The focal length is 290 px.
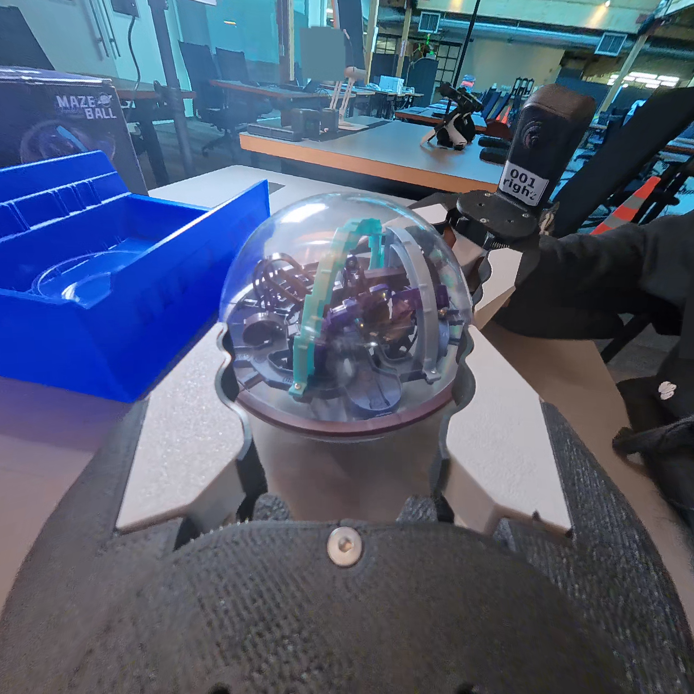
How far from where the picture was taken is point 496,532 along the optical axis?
0.199 ft

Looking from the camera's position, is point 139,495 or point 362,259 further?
point 362,259

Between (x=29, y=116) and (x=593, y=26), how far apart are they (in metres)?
7.862

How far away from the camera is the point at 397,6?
4963 millimetres

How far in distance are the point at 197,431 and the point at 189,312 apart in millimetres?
226

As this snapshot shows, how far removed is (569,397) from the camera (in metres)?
0.281

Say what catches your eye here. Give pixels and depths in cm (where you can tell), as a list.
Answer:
- clear plastic maze ball [343,311]
- table [37,469]: 18.2 cm
- bin [112,270]

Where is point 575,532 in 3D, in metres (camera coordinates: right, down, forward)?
(0.044, 0.036, 0.056)

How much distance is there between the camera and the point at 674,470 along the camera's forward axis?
209 millimetres

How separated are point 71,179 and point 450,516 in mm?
501

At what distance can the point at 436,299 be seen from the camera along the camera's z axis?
144 millimetres

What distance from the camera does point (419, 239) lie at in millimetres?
151

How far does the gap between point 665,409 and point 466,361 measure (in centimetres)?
26.1

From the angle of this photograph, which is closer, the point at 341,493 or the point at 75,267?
the point at 341,493

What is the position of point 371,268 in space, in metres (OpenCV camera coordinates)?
(0.012, -0.037, 0.139)

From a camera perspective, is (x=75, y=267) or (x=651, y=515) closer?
(x=651, y=515)

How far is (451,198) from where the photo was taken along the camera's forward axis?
0.276m

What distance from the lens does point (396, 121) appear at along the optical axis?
151.8 cm
